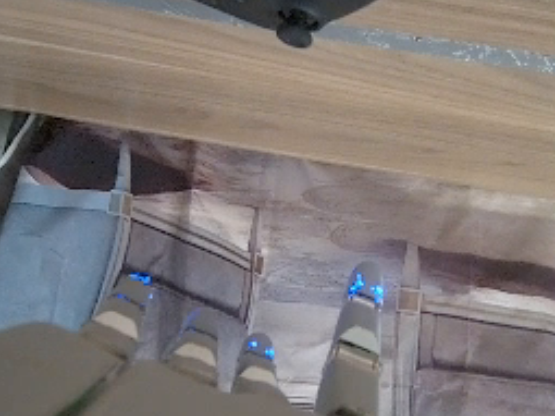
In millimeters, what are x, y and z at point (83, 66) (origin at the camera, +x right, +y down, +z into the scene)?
(-163, -108, 451)

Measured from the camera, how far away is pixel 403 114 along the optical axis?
41.1 cm

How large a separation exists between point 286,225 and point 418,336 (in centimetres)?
19.1

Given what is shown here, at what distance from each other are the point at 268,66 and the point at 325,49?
0.182 ft

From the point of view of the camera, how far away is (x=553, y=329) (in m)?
0.477

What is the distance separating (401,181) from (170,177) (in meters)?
0.271

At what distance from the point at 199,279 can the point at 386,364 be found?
229mm

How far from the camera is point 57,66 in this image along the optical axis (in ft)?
1.513

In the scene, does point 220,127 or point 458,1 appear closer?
point 458,1

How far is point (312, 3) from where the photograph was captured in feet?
0.706

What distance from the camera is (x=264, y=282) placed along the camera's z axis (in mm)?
557

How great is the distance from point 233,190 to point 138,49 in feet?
0.708

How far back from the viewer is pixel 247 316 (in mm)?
546

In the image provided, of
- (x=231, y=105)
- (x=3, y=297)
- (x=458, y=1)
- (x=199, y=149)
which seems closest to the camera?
(x=458, y=1)

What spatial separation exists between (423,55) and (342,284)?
27.4 centimetres

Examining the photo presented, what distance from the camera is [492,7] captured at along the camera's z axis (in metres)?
0.268

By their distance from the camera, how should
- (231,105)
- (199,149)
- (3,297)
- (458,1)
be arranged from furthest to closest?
(199,149) > (3,297) > (231,105) > (458,1)

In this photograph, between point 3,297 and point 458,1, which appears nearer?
point 458,1

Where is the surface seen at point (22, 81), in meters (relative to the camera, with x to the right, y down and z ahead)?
(-0.241, -0.107, 0.508)

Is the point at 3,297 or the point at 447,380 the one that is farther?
the point at 3,297

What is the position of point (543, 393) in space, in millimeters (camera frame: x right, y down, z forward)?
(271, 174, 451)

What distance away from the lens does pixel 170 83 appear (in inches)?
17.48

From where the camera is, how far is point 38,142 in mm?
596
